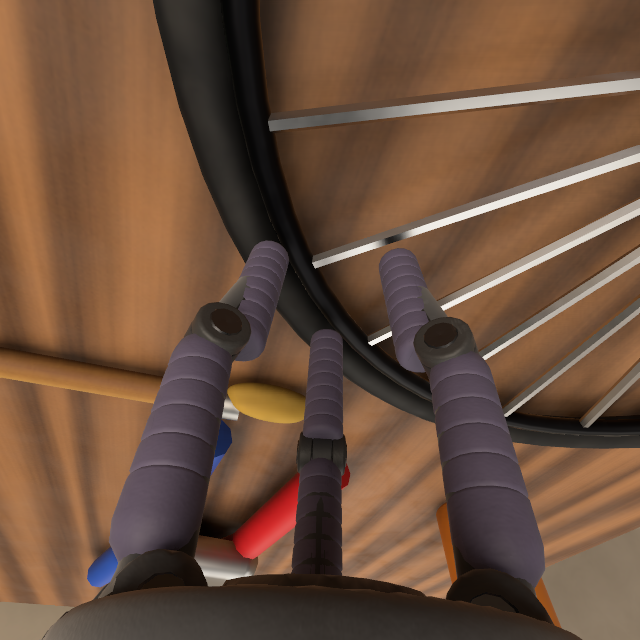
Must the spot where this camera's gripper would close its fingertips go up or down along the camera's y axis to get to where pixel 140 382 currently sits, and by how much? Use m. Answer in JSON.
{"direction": "down", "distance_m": 0.039}

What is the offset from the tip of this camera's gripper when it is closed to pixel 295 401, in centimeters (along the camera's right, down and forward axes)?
(-1.8, 5.2, 7.8)

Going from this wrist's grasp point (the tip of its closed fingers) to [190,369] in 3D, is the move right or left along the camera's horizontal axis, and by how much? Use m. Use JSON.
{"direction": "left", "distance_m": 0.031}

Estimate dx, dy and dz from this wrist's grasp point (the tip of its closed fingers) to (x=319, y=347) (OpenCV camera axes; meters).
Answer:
(-0.004, 0.015, 0.014)

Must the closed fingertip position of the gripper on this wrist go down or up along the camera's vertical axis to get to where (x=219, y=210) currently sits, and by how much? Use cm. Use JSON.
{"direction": "up", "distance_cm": 3.5}

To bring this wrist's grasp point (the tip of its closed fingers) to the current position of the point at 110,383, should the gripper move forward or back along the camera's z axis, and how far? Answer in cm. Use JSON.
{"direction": "forward", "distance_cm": 6.5}

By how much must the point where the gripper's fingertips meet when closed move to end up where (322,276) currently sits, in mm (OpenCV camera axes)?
(-3, -14, 17)

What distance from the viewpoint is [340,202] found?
14.4 centimetres

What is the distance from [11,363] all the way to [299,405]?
6.05 inches

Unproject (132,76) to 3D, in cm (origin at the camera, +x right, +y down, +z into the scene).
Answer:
(-6.1, -8.0, 11.7)

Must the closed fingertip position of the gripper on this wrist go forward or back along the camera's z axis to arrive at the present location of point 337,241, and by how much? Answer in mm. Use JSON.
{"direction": "forward", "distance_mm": 25}

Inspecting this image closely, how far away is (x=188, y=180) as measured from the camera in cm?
13.8

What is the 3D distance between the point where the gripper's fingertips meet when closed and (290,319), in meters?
0.04

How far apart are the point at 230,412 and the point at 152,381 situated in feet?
0.15

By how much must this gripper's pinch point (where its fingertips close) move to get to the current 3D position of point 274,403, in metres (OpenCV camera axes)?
(-0.030, 0.052, 0.073)

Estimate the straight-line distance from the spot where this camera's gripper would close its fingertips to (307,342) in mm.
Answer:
46

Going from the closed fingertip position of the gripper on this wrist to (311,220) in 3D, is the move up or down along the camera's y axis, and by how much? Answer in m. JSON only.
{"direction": "up", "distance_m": 0.037}

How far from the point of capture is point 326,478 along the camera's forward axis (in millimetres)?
111

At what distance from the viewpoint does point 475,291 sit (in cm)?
14.7
